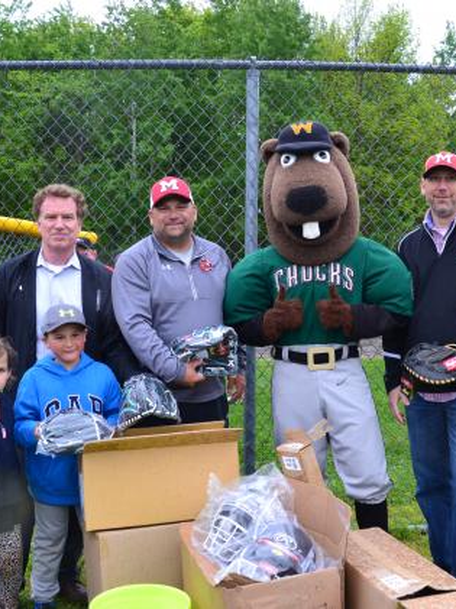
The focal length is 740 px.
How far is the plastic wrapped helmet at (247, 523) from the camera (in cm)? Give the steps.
Opposite edges: (208, 558), (277, 497)
True span ~ 32.0 cm
Span in the image = sqrt((277 - 208)**2 + (558 - 497)**2) = 92 px
Distance from the camera = focal length * true span / span in the image = 740 * 32.0 / 92 = 257.4 cm
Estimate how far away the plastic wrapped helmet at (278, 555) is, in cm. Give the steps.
Opposite edges: (230, 564), (314, 546)
True span ~ 28.3 cm
Span in the image = sqrt((314 - 230)**2 + (564 - 546)**2) = 86 px
Distance from the camera = focal length * true span / span in the image = 740 * 28.3 / 86 = 243.5 cm
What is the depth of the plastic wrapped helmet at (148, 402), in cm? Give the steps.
Opposite edges: (118, 416), (180, 417)
True span ~ 25.4 cm
Span in the image = sqrt((180 - 118)**2 + (417 - 416)**2) = 62 px
Distance from the camera = focal length * true span / span in the image = 740 * 25.4 / 62 = 303.2 cm
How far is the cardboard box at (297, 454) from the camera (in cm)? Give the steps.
Opposite edges: (323, 419), (323, 482)
True span ~ 24.6 cm
Span in the image = 482 - 419 = 63 px
Distance from the camera = focal length * true span / span in the image = 740 * 24.6 / 63 = 289.0 cm
